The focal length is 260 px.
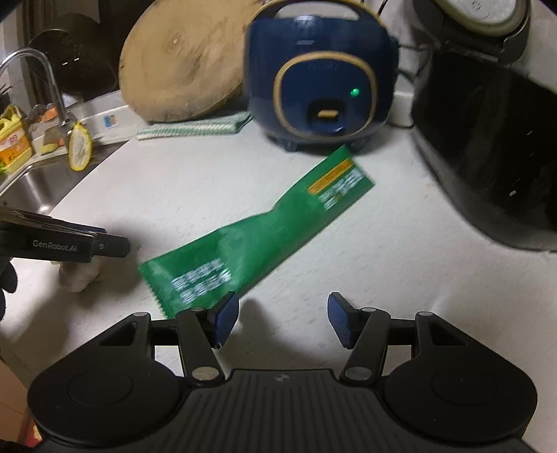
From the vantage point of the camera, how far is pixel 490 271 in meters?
0.181

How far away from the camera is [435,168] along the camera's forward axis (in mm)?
267

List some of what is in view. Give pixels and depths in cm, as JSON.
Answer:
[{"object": "blue rice cooker", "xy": [320, 77], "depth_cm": 23.7}, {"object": "green wrapper", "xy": [253, 233], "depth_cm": 19.4}, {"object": "crumpled white tissue", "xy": [78, 275], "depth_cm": 16.2}]

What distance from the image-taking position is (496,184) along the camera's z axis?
166 mm

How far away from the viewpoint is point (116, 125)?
564 millimetres

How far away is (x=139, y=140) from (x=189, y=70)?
6.95 inches

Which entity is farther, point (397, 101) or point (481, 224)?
point (397, 101)

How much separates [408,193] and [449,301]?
14.4cm

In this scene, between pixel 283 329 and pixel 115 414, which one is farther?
pixel 283 329

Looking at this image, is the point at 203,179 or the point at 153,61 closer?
the point at 203,179

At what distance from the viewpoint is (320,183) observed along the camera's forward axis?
23.1 centimetres

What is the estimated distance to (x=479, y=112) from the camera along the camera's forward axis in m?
0.163

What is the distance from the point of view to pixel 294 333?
162mm

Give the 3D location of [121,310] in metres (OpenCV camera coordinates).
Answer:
(-0.130, 0.060, 0.176)

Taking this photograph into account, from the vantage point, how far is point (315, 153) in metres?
0.342

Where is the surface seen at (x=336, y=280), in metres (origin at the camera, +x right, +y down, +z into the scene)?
(0.041, 0.033, 0.191)

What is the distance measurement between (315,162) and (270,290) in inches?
7.81

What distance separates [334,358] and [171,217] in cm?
21.0
